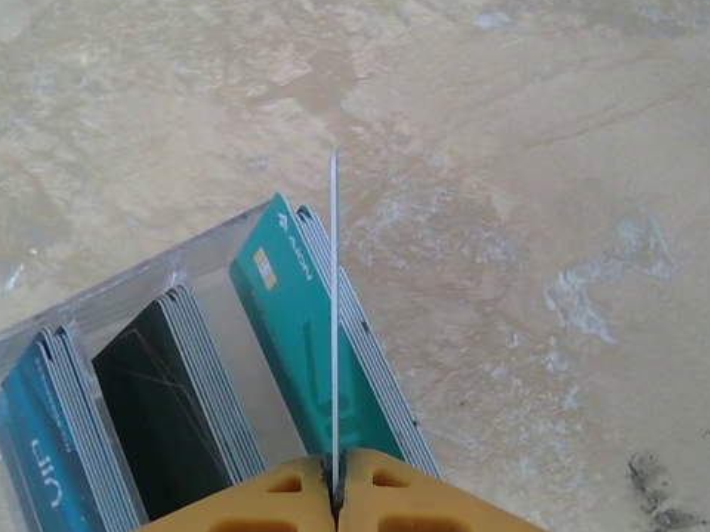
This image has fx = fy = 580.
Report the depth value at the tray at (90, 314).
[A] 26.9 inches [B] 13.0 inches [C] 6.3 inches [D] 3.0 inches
C
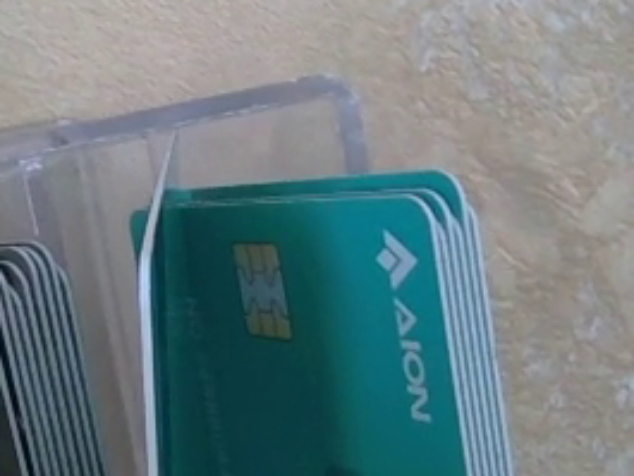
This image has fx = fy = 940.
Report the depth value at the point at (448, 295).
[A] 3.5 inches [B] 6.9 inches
A
